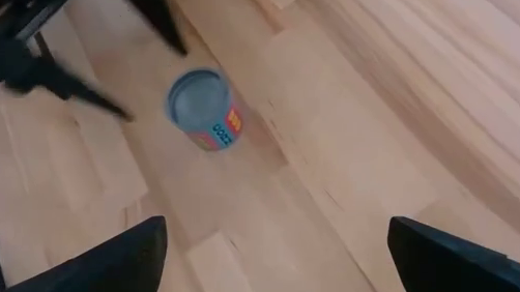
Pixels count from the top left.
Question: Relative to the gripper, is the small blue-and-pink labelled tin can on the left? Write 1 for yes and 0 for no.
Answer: 1

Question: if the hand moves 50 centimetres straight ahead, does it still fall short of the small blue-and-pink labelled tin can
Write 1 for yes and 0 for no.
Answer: 0

